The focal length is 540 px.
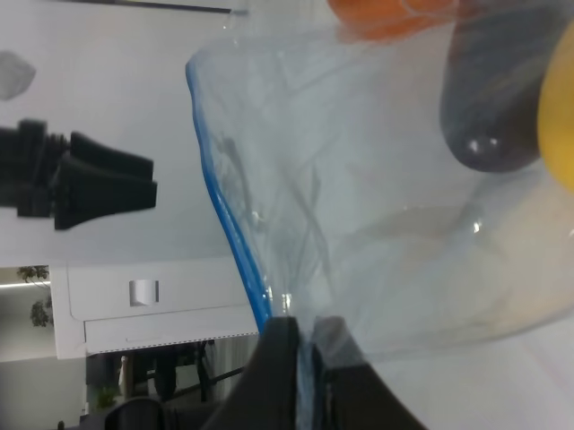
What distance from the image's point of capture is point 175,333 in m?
1.494

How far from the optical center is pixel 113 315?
1456mm

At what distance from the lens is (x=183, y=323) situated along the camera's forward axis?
1492 millimetres

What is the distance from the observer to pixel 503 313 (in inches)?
10.87
